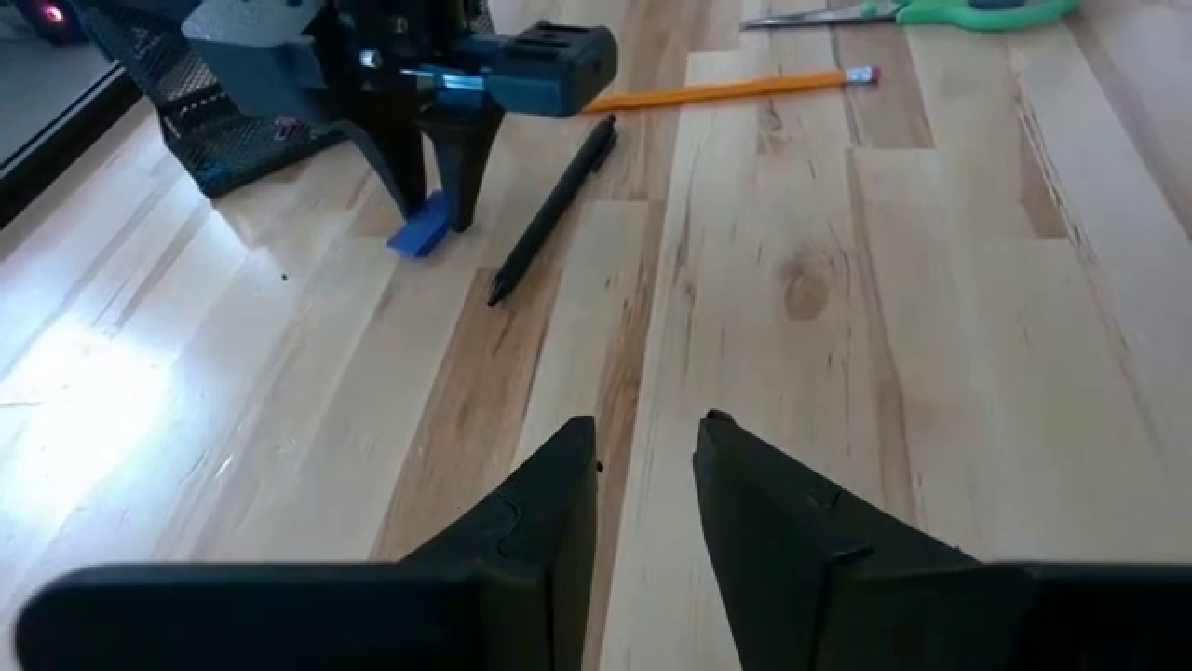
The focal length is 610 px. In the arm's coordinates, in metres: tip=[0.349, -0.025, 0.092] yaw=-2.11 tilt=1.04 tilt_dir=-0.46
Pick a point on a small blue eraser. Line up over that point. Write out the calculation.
Small blue eraser: pixel (416, 241)
Spot straight below the gripper: (676, 606)
Offset right in the image: about -0.114 m
Offset up in the image: about 0.173 m
Image right, in the arm's axes = (cos(yaw), sin(yaw)) = (cos(-2.11), sin(-2.11)) = (-0.513, -0.858)
Image up, in the arm's axes = (-sin(yaw), cos(yaw)) = (0.858, -0.513)
Move = offset right * image right + offset up * image up = -0.114 * (-0.513, -0.858) + 0.173 * (0.858, -0.513) = (0.207, 0.009) m
Target = tip + move = (0.349, -0.025) + (0.207, 0.009) = (0.556, -0.016) m
Distance to move = sqrt(0.207^2 + 0.009^2) = 0.207 m
Lined up to begin with (within 0.02 m)? 0.207 >= 0.02, so no
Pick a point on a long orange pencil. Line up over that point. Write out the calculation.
Long orange pencil: pixel (859, 75)
Spot straight below the gripper: (676, 606)
Offset right in the image: about 0.126 m
Offset up in the image: about 0.273 m
Image right, in the arm's axes = (cos(yaw), sin(yaw)) = (cos(-2.11), sin(-2.11)) = (-0.513, -0.858)
Image up, in the arm's axes = (-sin(yaw), cos(yaw)) = (0.858, -0.513)
Move = offset right * image right + offset up * image up = 0.126 * (-0.513, -0.858) + 0.273 * (0.858, -0.513) = (0.170, -0.248) m
Target = tip + move = (0.349, -0.025) + (0.170, -0.248) = (0.519, -0.273) m
Distance to move = sqrt(0.170^2 + (-0.248)^2) = 0.301 m
Lined up to begin with (within 0.02 m)? 0.301 >= 0.02, so no
